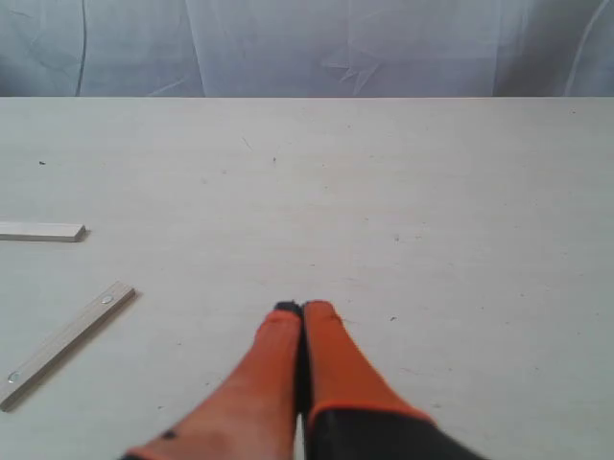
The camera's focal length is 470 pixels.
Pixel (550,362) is 0 mm above the work surface.
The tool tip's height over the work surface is 166 mm.
